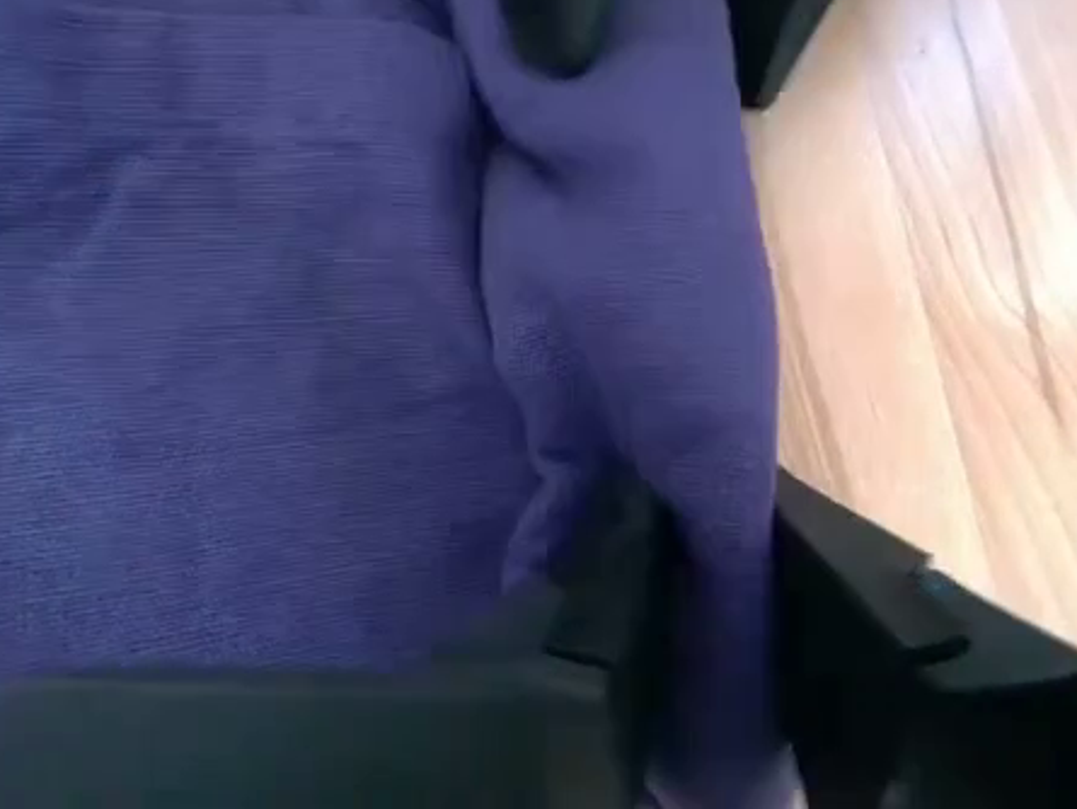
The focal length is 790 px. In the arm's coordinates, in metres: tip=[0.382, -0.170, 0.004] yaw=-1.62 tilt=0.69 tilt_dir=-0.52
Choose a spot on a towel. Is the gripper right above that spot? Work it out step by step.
Towel: pixel (214, 301)
Where the gripper would land: (691, 519)
Gap right in the picture ≈ -0.066 m
Gap up in the picture ≈ 0.027 m
Picture right, in the arm's axes = (cos(yaw), sin(yaw)) = (cos(-1.62), sin(-1.62)) = (-0.049, -0.999)
Picture up, in the arm's axes = (-sin(yaw), cos(yaw)) = (0.999, -0.049)
Move = gap right * picture right + gap up * picture up = -0.066 * (-0.049, -0.999) + 0.027 * (0.999, -0.049) = (0.030, 0.065) m
Target = tip + move = (0.382, -0.170) + (0.030, 0.065) = (0.412, -0.105) m
Distance to move = sqrt(0.030^2 + 0.065^2) = 0.072 m
Lined up (within 0.02 m)? 0.072 >= 0.02, so no
